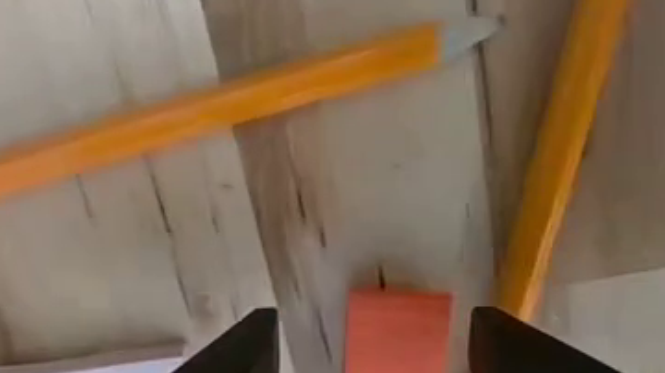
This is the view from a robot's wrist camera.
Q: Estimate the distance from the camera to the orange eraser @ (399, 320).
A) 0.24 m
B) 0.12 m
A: B
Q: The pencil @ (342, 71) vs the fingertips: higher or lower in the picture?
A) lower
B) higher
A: B
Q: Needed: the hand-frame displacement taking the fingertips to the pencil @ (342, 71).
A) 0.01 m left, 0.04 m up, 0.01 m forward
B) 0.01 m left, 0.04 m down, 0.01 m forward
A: A
